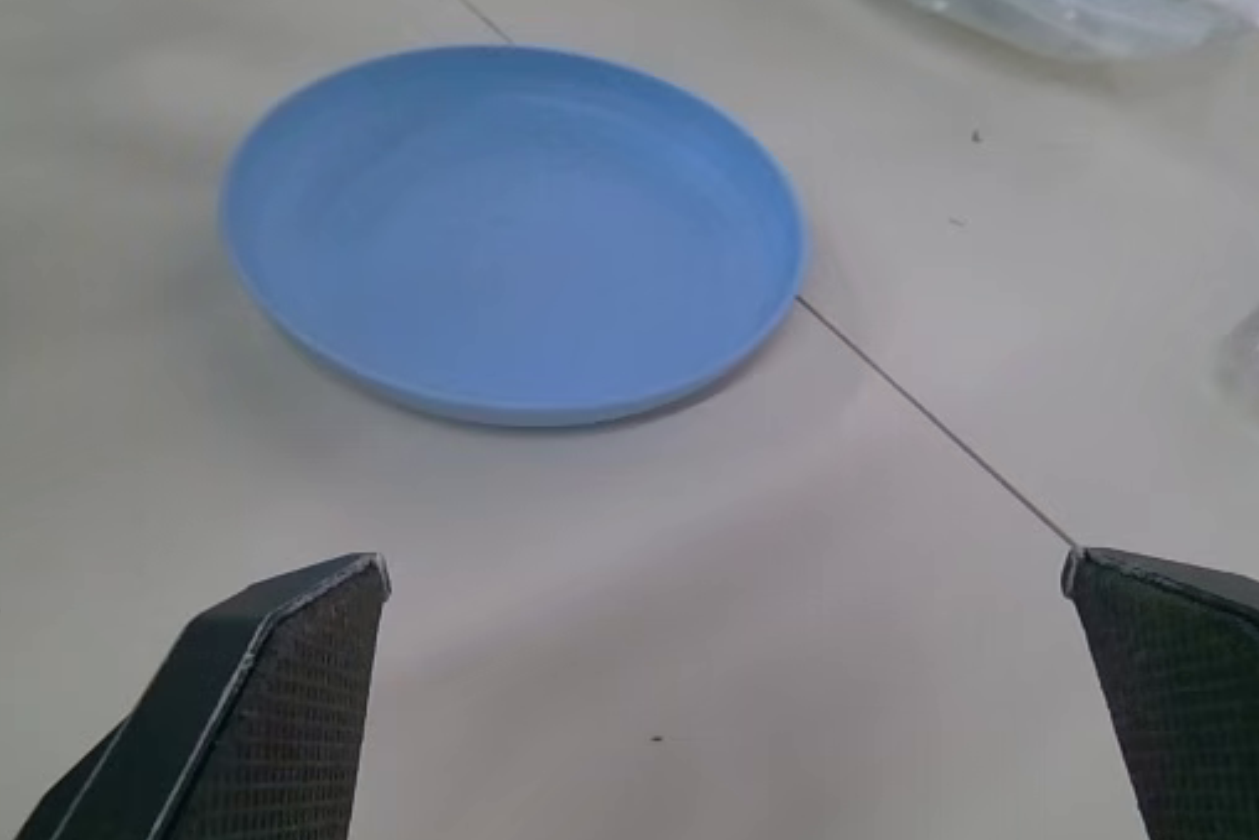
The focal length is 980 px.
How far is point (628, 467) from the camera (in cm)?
30.0
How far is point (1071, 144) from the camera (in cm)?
46.1
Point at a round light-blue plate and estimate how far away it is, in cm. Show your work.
Pixel: (521, 236)
Edges: (224, 236), (804, 236)
Apparent size = 804 - 224 = 580 px
Actual size: about 20.5 cm
Depth = focal length * actual size / apparent size = 980 * 20.5 / 580 = 34.6 cm
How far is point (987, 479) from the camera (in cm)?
32.2
